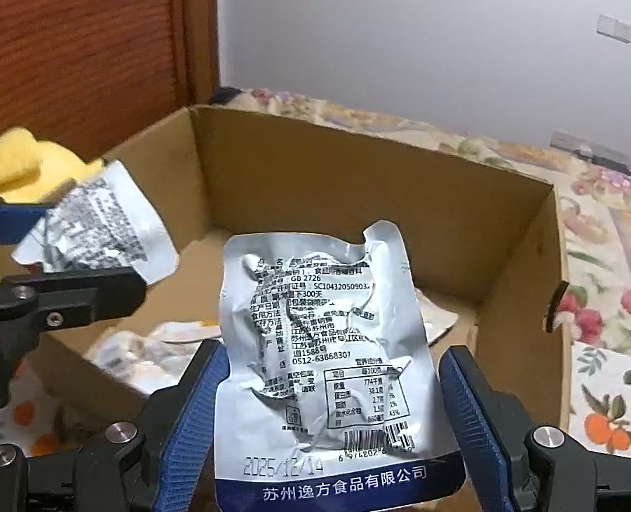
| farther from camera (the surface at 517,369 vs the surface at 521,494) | the surface at 517,369 |
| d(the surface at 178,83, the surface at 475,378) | 52.5 inches |
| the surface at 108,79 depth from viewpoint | 37.2 inches |
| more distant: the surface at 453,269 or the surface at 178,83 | the surface at 178,83 |
